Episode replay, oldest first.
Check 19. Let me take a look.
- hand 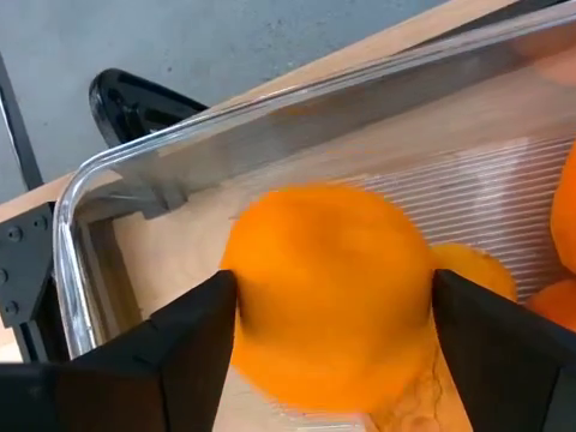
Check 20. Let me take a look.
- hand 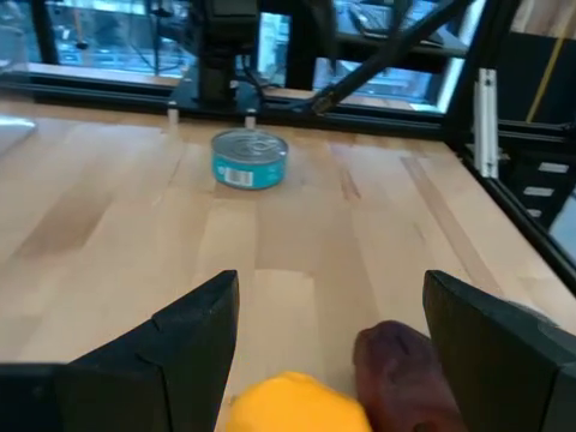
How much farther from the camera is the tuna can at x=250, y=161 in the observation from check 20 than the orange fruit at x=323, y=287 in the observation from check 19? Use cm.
33.3 cm
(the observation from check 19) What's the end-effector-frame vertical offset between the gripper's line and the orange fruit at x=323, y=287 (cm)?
up: 0.7 cm
